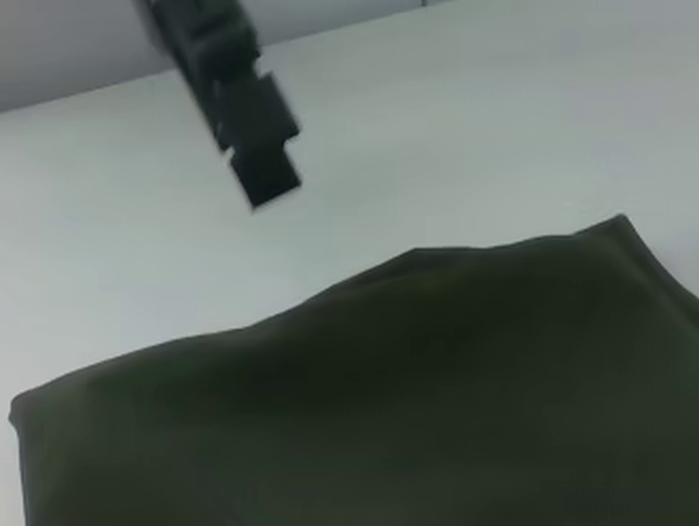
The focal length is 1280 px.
Input: Can you tell how far the spot at (x=142, y=476) is from the camera? Reply in plain English.
Output: It's roughly 42.1 centimeters from the lens.
Input: Can you tell how far the spot at (x=655, y=291) is from the camera? Reply in plain English.
Output: It's roughly 45.9 centimeters from the lens.
Input: Can you tell how far the spot at (x=56, y=423) is from the camera? Reply in plain English.
Output: It's roughly 45.8 centimeters from the lens.
Input: Can you tell how far the spot at (x=149, y=410) is from the camera? Reply in plain English.
Output: It's roughly 45.3 centimeters from the lens.
Input: Can you tell how far the spot at (x=581, y=482) is from the camera? Reply in plain English.
Output: It's roughly 38.4 centimeters from the lens.
Input: Can you tell how far the spot at (x=492, y=15) is from the camera? Reply in plain English.
Output: It's roughly 78.7 centimeters from the lens.
Input: Tell me the distance from the viewpoint to the spot at (x=73, y=183). Reply in plain English.
Output: Depth: 65.3 centimeters.
